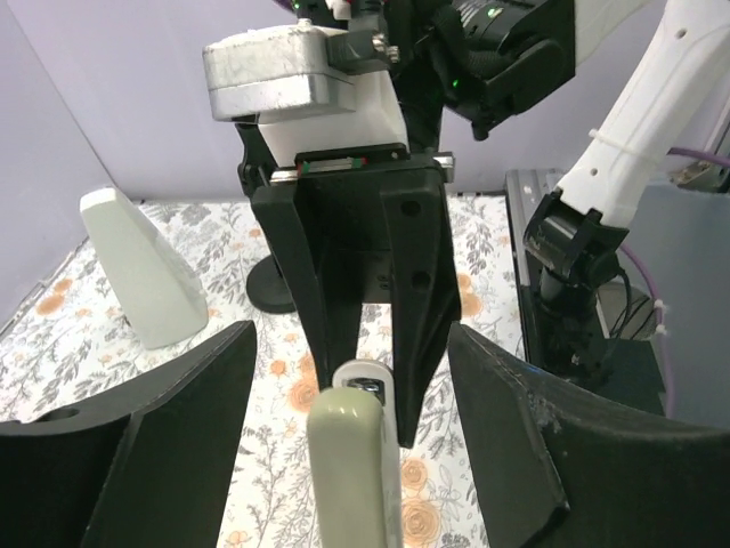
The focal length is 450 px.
measured depth of the spot at (222, 370) - 11.2 cm
depth to the spot at (543, 153) - 71.5 cm
the spot at (56, 73) camera range - 73.0 cm
more distant: the spot at (412, 240) or the spot at (107, 483) - the spot at (412, 240)
